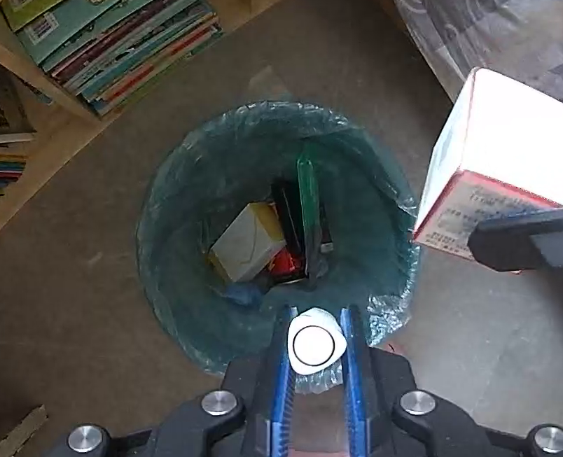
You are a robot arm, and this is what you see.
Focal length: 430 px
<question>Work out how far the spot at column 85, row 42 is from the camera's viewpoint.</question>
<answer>About 39.6 centimeters</answer>
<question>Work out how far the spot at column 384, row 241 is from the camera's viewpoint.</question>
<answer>About 40.4 centimeters</answer>
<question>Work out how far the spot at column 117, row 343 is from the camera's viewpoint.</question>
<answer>About 58.7 centimeters</answer>
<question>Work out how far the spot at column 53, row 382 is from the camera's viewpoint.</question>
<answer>About 57.5 centimeters</answer>
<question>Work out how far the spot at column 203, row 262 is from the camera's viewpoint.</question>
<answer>About 52.1 centimeters</answer>
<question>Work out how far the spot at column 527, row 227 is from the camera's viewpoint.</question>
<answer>About 9.1 centimeters</answer>
